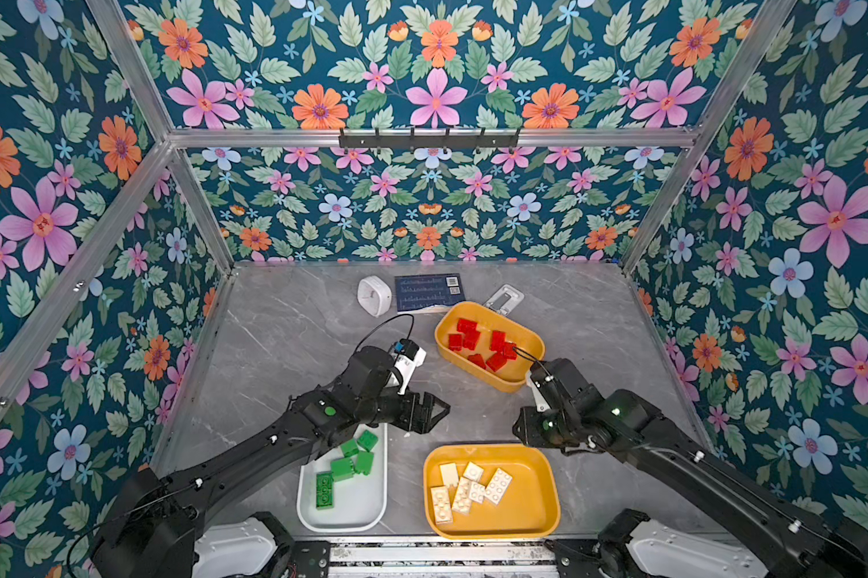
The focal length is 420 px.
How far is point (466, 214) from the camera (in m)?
1.134
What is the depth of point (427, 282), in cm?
116.5
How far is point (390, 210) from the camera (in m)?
1.124
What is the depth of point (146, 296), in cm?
91.3
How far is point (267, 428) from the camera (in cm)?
53.8
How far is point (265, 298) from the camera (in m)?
1.160
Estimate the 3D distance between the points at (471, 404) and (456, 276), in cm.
37.8
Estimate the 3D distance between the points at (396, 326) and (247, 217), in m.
0.501
